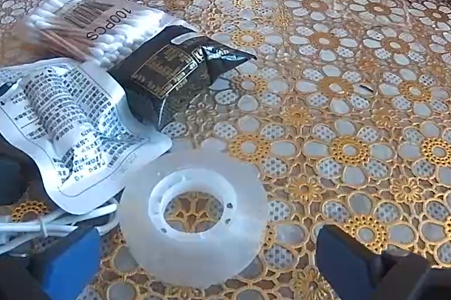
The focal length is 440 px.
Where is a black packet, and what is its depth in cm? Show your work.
Location: (173, 67)
Endpoints: (128, 104), (213, 39)
Apparent span = √((213 - 128)² + (104 - 39)²) = 107 px
Physical span ≈ 5.6 cm
Distance = focal length · physical span / apparent span = 440 · 5.6 / 107 = 23.0 cm
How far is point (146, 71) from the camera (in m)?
0.210
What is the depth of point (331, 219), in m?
0.180
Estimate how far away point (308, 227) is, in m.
0.177
